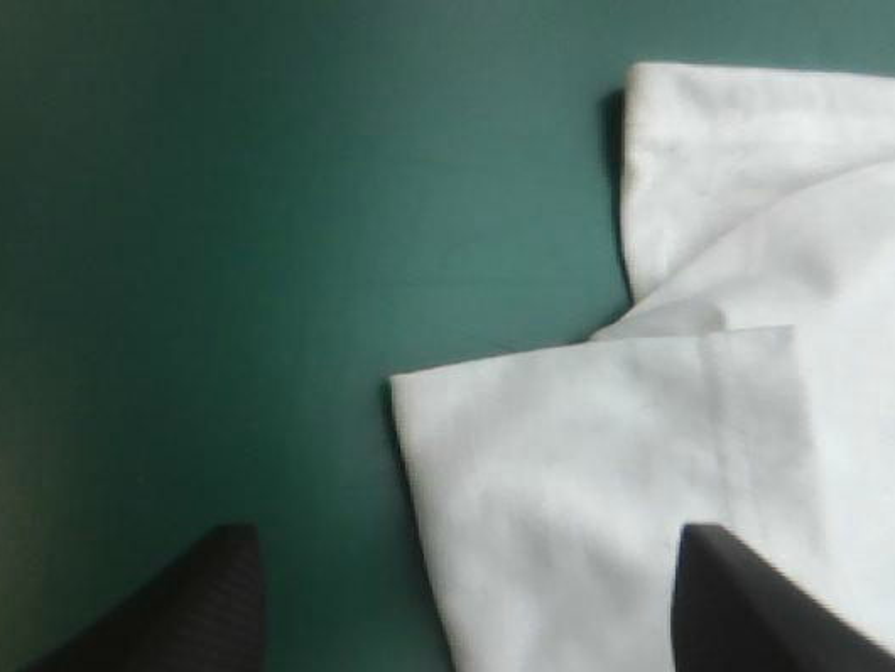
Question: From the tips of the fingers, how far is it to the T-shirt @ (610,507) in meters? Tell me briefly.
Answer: Around 0.089 meters, I'd say.

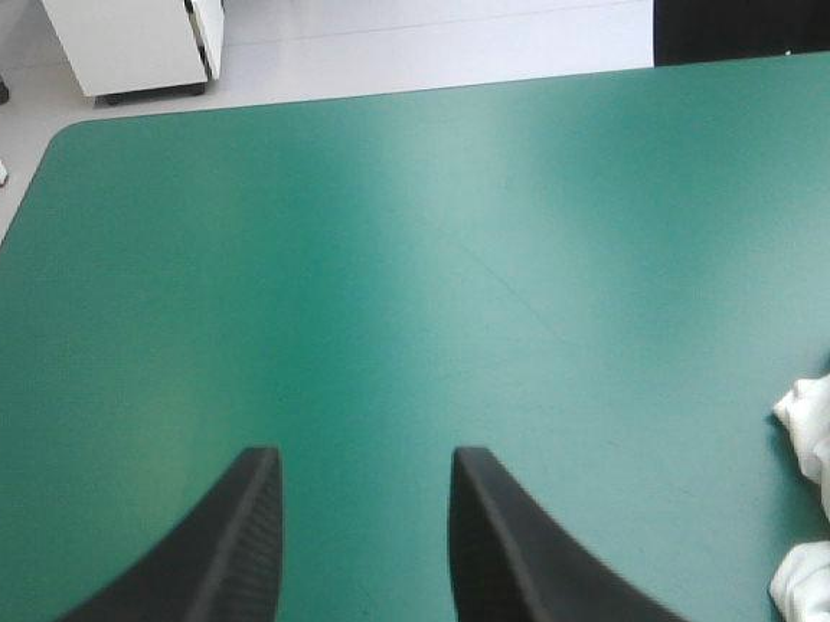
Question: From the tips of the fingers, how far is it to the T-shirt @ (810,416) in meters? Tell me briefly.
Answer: Around 0.390 meters, I'd say.

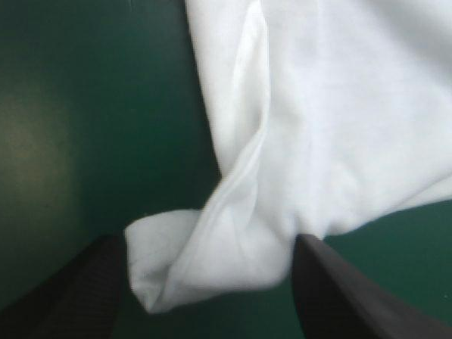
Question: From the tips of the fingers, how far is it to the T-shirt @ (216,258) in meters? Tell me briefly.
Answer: Around 0.005 meters, I'd say.

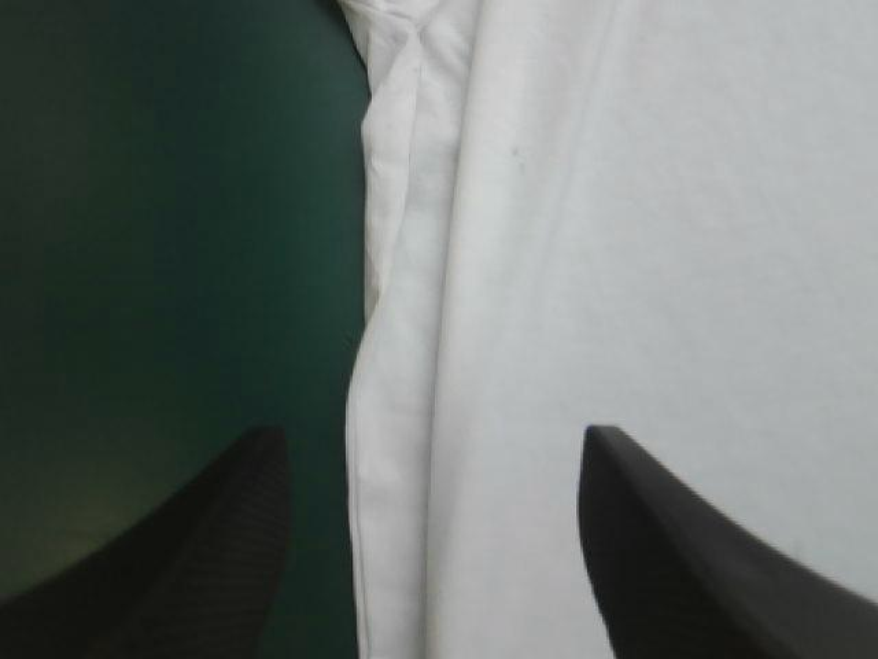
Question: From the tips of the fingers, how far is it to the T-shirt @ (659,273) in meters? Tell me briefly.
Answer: Around 0.187 meters, I'd say.

